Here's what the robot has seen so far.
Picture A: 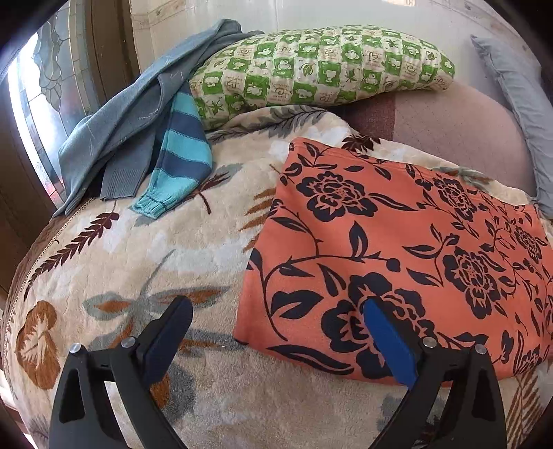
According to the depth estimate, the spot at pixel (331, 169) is 22.2 cm from the camera.
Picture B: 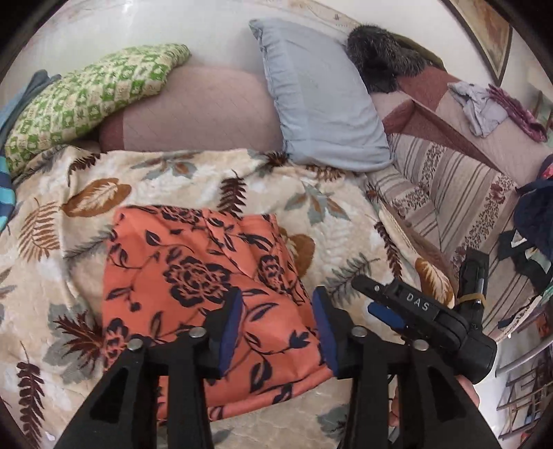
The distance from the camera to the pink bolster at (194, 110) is 43.6 cm.
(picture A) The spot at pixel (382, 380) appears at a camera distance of 9.0 cm.
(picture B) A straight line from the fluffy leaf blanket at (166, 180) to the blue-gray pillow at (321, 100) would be 40.9 cm long.
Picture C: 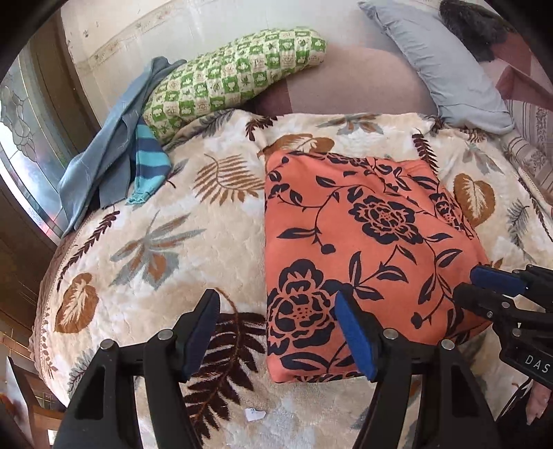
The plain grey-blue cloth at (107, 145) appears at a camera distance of 34.0 cm.
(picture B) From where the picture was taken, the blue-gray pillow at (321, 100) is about 44.1 cm away.
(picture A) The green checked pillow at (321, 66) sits 24.7 cm from the camera.
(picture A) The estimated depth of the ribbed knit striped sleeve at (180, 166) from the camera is 27.6 cm.
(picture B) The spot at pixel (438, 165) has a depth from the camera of 48.7 cm.
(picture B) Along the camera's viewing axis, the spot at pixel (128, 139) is 40.7 cm out.
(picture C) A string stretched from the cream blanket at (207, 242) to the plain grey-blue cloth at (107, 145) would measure 37.9 cm.
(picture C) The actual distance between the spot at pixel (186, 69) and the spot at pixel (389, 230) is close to 60.8 cm.
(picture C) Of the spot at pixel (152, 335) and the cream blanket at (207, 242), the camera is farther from the cream blanket at (207, 242).
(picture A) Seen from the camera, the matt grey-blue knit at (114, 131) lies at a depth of 23.0 cm.
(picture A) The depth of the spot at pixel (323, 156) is 23.2 cm.
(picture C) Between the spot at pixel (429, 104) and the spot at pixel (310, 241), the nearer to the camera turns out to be the spot at pixel (310, 241).
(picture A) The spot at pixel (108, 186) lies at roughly 26.0 cm from the camera.
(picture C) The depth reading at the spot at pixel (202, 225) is 28.8 cm.
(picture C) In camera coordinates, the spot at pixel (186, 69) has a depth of 39.8 cm.
